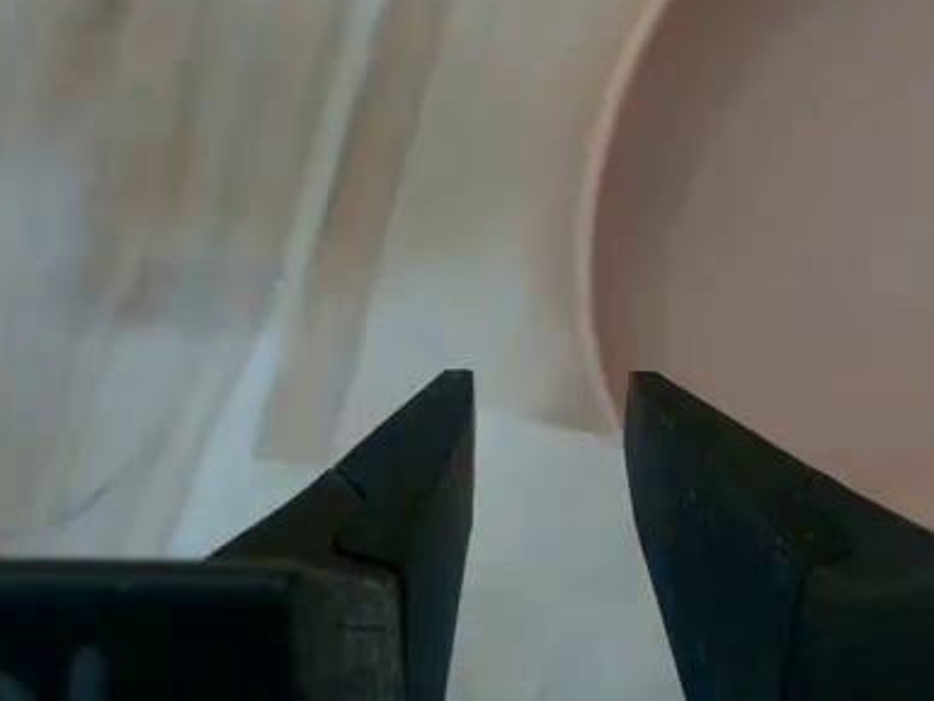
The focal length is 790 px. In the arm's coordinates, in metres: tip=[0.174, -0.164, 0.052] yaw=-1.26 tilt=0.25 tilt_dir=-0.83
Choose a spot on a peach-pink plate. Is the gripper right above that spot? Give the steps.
Peach-pink plate: at (920, 192)
Going straight down, the gripper lands at: (465, 284)
Offset right in the image ≈ 0.116 m
Offset up in the image ≈ 0.016 m
Image right, in the arm's axes = (cos(yaw), sin(yaw)) = (cos(-1.26), sin(-1.26)) = (0.306, -0.952)
Image up, in the arm's axes = (-sin(yaw), cos(yaw)) = (0.952, 0.306)
Move = offset right × image right + offset up × image up = 0.116 × (0.306, -0.952) + 0.016 × (0.952, 0.306) = (0.051, -0.106) m
Goal = tip + move = (0.174, -0.164) + (0.051, -0.106) = (0.225, -0.270) m
Length of the move = √(0.051² + (-0.106)²) = 0.118 m
Lined up (within 0.02 m)? 0.118 ≥ 0.02, so no
